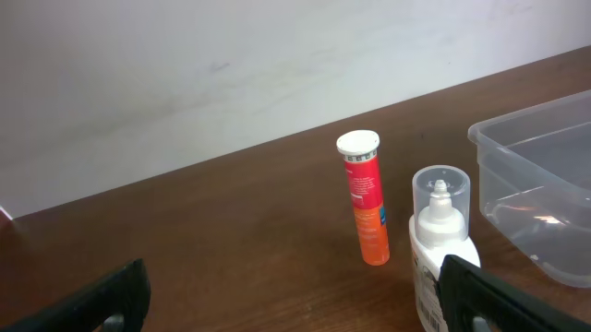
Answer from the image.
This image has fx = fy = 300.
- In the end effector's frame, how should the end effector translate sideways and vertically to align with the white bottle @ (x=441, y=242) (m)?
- Move 0.089 m to the right and 0.048 m down.
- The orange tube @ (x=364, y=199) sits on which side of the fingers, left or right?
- Right, I think.
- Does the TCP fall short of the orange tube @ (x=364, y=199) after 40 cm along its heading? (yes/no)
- No.
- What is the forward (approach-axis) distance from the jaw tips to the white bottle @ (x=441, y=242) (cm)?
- Still 7.2 cm.
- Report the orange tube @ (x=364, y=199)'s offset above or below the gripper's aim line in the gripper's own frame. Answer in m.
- The up/down move of the end effector in its own frame that lines it up with the orange tube @ (x=364, y=199) is 0.065 m down.
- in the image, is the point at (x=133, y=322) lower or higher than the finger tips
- The point at (x=133, y=322) is lower in the image.
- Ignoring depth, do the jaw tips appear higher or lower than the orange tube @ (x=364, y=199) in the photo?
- In the photo, the jaw tips appear lower than the orange tube @ (x=364, y=199).
